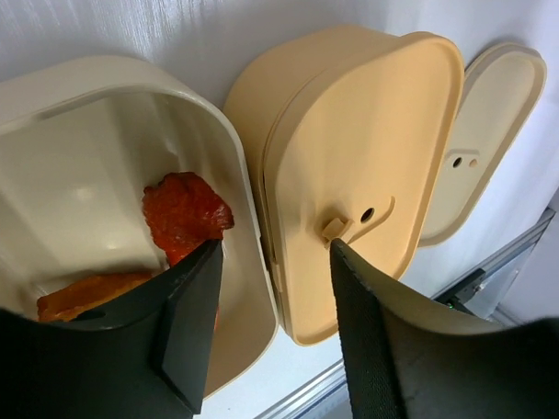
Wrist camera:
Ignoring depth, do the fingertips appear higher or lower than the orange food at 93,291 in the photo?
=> The fingertips are higher in the photo.
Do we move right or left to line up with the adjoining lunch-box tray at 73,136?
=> I'm going with left.
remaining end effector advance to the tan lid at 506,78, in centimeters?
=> 16.8 centimeters forward.
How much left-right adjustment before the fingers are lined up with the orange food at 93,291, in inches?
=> Maybe 3.1 inches to the left.
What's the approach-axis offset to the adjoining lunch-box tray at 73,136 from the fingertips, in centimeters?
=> Around 1.9 centimeters forward.
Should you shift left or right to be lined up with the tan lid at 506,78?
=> Right, judging by the image.
